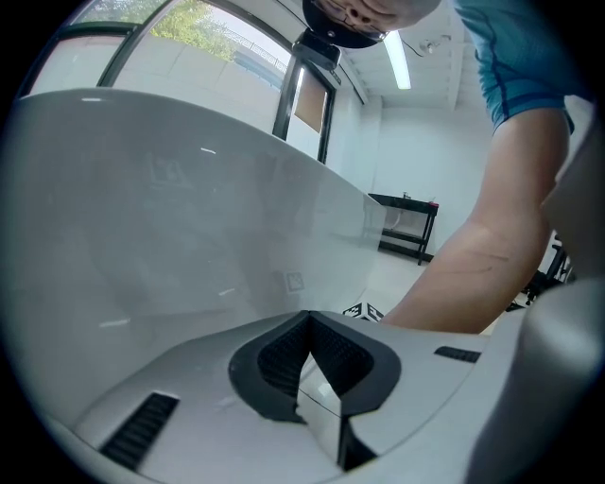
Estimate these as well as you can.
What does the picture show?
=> A fisheye view past a gripper's black jaws shows a glossy pale panel, a person in a blue short-sleeved top leaning in, and a white room with windows and a black table at the back.
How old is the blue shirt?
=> Can't tell from the photo.
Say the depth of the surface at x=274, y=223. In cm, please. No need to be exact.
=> 17
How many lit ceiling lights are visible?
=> There is one lit ceiling light.
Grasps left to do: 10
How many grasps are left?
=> 10 grasps.
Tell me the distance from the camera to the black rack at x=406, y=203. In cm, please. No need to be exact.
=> 163
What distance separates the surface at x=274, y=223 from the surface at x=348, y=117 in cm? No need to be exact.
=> 250
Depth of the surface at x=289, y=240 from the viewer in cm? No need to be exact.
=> 20
